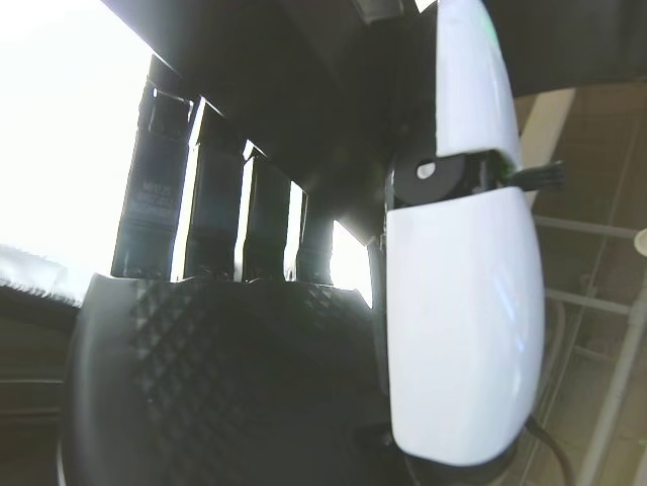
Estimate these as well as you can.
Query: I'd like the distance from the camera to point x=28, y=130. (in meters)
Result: 0.286
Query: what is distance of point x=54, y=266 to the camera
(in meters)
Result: 0.344
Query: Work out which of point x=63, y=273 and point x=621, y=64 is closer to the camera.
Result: point x=63, y=273
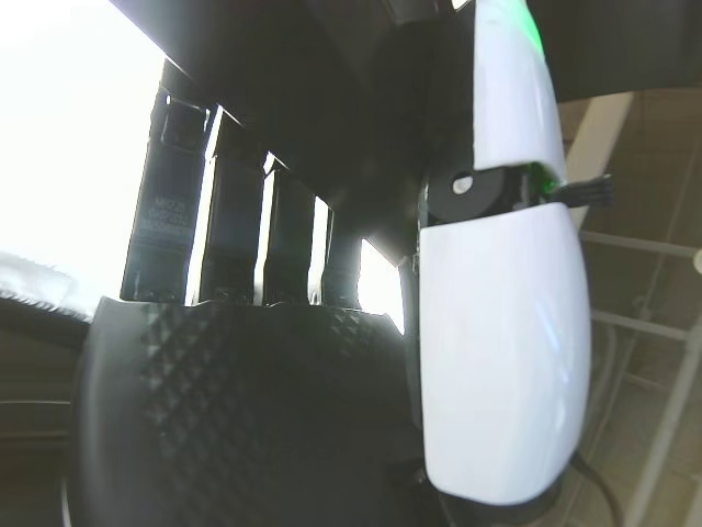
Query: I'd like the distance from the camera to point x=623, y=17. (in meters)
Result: 0.751
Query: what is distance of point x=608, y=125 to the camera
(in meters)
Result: 2.141
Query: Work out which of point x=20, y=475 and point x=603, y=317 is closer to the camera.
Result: point x=20, y=475
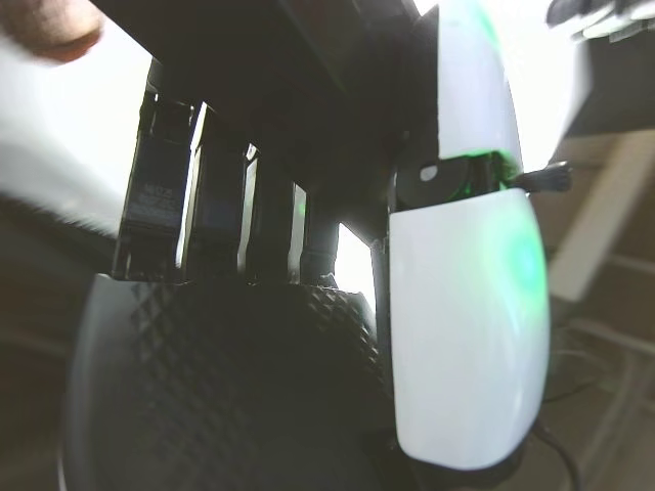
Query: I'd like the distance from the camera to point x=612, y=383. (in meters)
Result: 1.809
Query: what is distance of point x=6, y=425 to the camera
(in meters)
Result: 0.392
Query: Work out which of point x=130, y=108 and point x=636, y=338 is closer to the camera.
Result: point x=130, y=108
